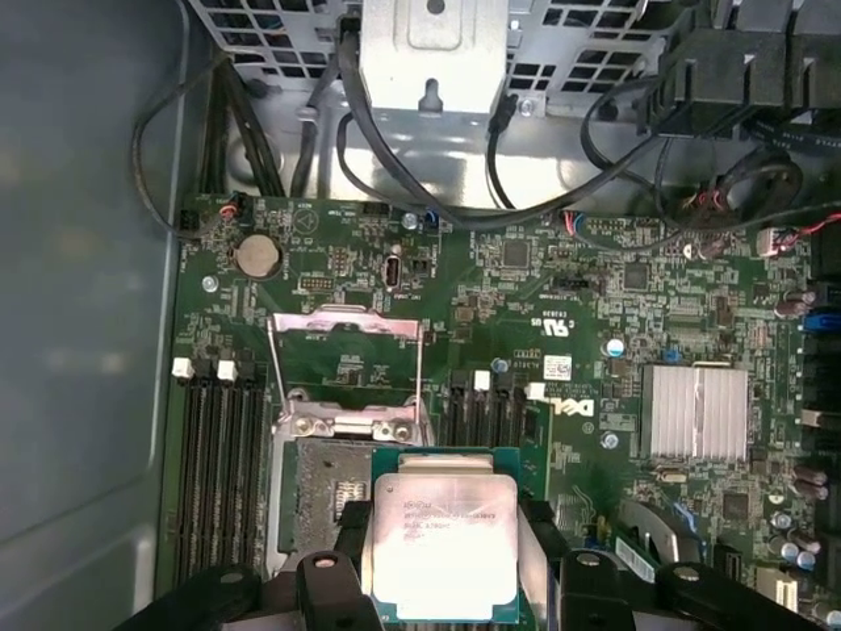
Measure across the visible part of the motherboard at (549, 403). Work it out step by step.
Physical size ≈ 29.9 cm
Edges: (169, 393), (798, 411)
Size in the image = √((798 - 169)² + (411 - 393)²) = 629 px
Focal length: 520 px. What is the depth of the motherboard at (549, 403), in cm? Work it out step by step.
Depth = focal length · physical size / size in the image = 520 · 29.9 / 629 = 24.7 cm
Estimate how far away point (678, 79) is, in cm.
17.7
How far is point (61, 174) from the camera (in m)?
0.170
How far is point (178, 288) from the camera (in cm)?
25.1
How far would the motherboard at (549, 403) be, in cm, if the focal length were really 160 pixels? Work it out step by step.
Depth = focal length · physical size / size in the image = 160 · 29.9 / 629 = 7.6 cm
